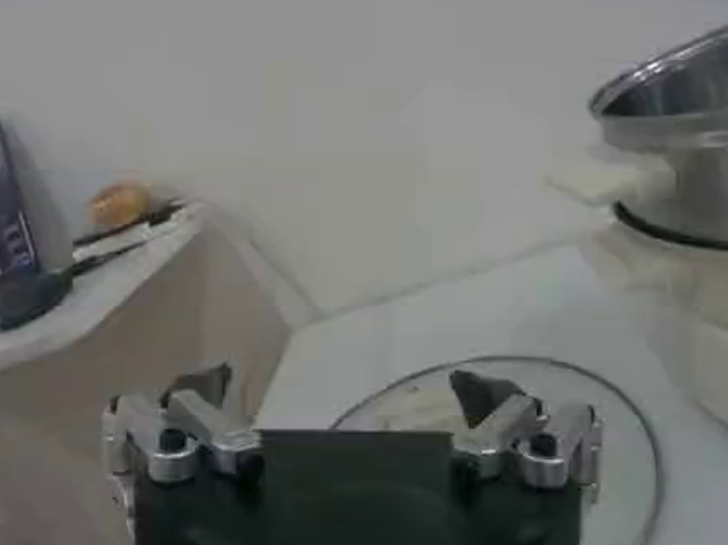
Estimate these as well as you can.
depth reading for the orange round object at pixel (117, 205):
28 inches
